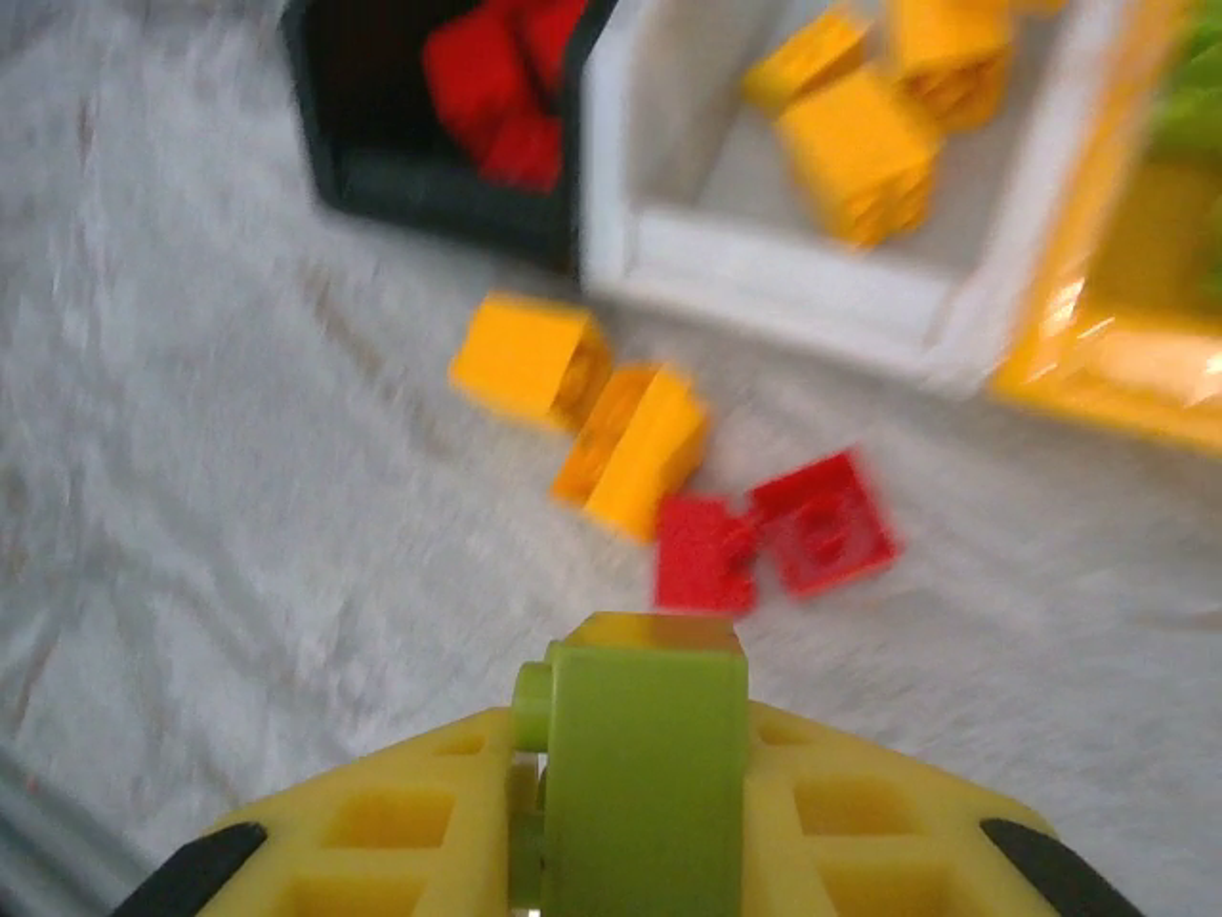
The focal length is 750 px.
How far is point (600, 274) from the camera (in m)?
0.232
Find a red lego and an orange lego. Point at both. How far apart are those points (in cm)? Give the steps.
Red lego: pixel (825, 533), depth: about 20.0 cm
Orange lego: pixel (860, 144), depth: about 21.7 cm
Gap in the image plane: about 11.4 cm
Depth gap = 21.7 - 20.0 = 1.7 cm
Straight-line distance = sqrt(gap in the image plane^2 + depth gap^2) = sqrt(11.4^2 + 1.7^2) = 11.5 cm
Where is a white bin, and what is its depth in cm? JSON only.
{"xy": [697, 228], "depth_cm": 21.2}
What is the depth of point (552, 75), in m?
0.262
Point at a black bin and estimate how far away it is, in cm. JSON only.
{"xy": [388, 163], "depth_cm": 25.9}
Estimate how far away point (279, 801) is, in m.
0.067
